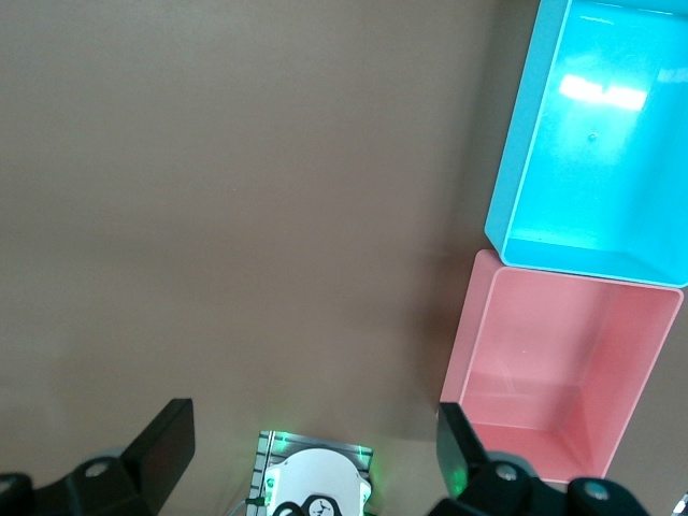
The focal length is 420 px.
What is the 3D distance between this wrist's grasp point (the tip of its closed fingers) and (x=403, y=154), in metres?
0.445

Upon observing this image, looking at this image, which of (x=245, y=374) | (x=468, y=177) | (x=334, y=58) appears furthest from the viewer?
(x=245, y=374)

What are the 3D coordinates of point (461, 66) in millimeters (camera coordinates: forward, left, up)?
(516, -144, 242)

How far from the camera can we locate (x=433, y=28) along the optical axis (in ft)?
1.648

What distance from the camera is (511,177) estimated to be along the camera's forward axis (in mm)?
502

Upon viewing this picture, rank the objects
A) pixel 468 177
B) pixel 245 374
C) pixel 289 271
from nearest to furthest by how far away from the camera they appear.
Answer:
pixel 468 177 < pixel 289 271 < pixel 245 374

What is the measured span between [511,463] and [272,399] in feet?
2.045

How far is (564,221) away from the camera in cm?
58.2

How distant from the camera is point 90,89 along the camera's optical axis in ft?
1.725

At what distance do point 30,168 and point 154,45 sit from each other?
0.794 ft

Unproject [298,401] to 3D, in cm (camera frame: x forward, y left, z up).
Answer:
(68.2, 7.9, -23.3)

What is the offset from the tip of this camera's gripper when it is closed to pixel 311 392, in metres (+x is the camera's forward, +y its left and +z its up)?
(0.512, 0.047, -0.157)

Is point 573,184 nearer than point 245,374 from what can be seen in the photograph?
Yes

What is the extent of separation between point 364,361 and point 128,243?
1.290ft

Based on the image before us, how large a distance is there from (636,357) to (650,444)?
26.2cm

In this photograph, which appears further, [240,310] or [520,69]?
[240,310]

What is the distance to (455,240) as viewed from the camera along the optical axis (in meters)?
0.591

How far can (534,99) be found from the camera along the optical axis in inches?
18.26

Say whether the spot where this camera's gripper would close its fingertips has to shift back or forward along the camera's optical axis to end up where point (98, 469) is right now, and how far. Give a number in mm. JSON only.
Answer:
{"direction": "back", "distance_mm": 58}

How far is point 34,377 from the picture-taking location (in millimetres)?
667

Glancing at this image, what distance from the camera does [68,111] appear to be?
21.02 inches

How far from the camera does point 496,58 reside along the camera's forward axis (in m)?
0.513

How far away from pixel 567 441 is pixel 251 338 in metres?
0.540

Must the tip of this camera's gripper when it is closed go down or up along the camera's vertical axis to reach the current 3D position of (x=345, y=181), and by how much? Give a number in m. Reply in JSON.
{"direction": "up", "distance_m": 0.166}

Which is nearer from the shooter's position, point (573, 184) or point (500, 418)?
point (573, 184)

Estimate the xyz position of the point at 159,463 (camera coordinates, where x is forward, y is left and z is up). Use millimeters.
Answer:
(122, 55, -60)

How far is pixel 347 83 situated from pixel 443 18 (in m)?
0.137
